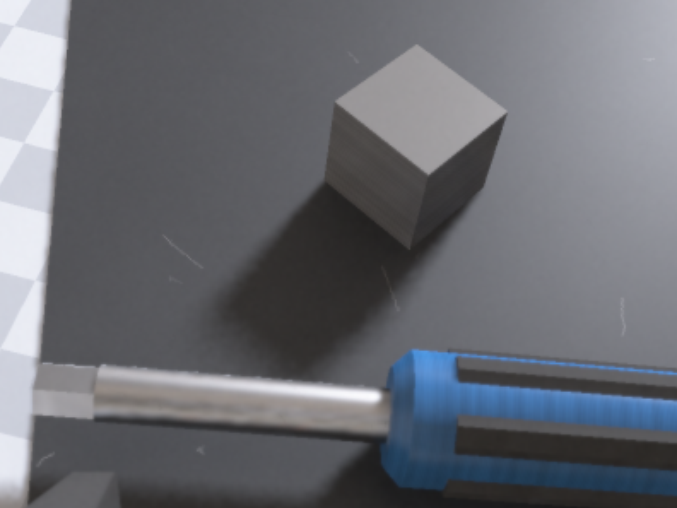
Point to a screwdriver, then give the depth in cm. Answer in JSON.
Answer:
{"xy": [457, 423], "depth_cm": 17.4}

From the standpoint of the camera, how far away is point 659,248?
22.7 cm

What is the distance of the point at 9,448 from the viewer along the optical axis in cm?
19.1

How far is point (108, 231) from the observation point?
217 mm

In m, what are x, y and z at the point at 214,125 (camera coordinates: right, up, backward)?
(-0.026, 0.027, -0.234)

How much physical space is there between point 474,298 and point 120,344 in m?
0.07

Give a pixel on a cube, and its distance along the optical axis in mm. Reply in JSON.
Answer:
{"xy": [412, 144], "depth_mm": 205}

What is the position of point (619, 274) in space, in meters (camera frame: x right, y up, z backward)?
(0.058, -0.004, -0.222)

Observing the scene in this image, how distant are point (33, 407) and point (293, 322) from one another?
5.0 centimetres

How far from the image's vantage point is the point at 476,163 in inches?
8.57

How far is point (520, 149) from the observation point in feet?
0.78

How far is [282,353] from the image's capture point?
0.20 meters

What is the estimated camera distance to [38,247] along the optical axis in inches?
8.43

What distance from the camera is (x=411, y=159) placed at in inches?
7.99
